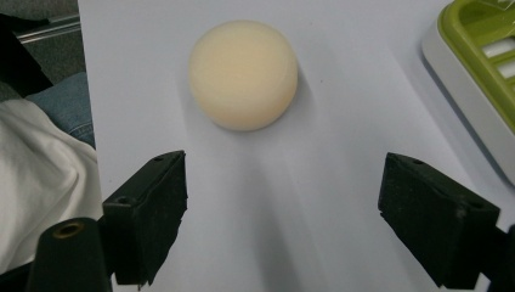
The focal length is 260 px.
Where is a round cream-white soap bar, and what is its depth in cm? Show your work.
Location: (243, 74)
Edges: (188, 75), (296, 75)
Apparent size = 296 - 188 = 108 px
Real size ≈ 6.2 cm
Distance from the camera = focal length × real size / apparent size = 260 × 6.2 / 108 = 14.9 cm
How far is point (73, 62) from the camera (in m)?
1.013
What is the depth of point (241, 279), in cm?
14.4
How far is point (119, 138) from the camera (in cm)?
17.5
